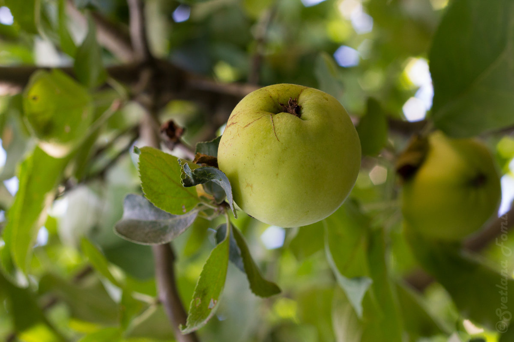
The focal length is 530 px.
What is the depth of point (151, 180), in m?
0.238
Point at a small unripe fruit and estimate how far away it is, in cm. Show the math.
Location: (450, 188)
Edge pixels: (429, 237), (473, 139)
Span in the image = √((473 − 429)² + (237 − 139)²) = 107 px
Physical span ≈ 6.9 cm
Distance from the camera = focal length × physical span / span in the image = 530 × 6.9 / 107 = 34.2 cm
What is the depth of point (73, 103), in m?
0.340
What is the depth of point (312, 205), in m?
0.217
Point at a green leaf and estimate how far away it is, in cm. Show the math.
Location: (348, 252)
Edge pixels: (343, 204), (359, 316)
Span in the image = √((359 − 343)² + (316 − 204)²) = 113 px
Physical span ≈ 6.6 cm
Distance from the camera = focal length × physical span / span in the image = 530 × 6.6 / 113 = 31.0 cm
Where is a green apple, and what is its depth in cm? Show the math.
Location: (290, 154)
Edge pixels: (272, 85), (307, 223)
Span in the image = √((307 − 272)² + (223 − 85)²) = 142 px
Physical span ≈ 5.9 cm
Distance from the camera = focal length × physical span / span in the image = 530 × 5.9 / 142 = 22.0 cm
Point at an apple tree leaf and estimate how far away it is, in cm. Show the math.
Location: (209, 287)
Edge pixels: (187, 333), (231, 229)
Span in the image = √((231 − 187)² + (333 − 229)²) = 113 px
Physical span ≈ 5.0 cm
Distance from the camera = focal length × physical span / span in the image = 530 × 5.0 / 113 = 23.5 cm
